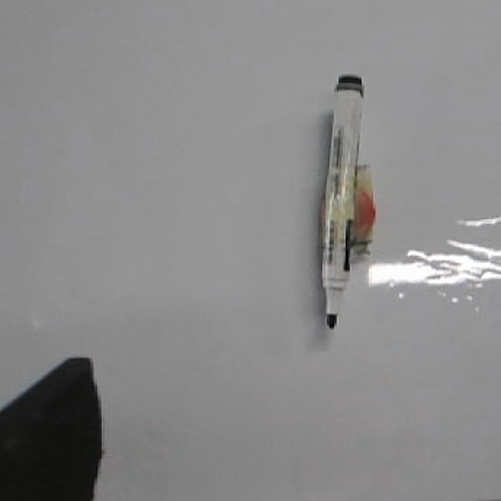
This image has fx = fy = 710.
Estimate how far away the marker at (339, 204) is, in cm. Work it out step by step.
Actual size ≈ 13.4 cm
Edge pixels: (332, 327), (348, 76)
Size in pixels = √((348 − 332)² + (327 − 76)²) = 252 px
Depth = focal length × actual size / size in pixels = 710 × 13.4 / 252 = 37.8 cm
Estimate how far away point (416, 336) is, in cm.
39.1
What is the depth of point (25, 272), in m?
0.39
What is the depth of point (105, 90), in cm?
40.9
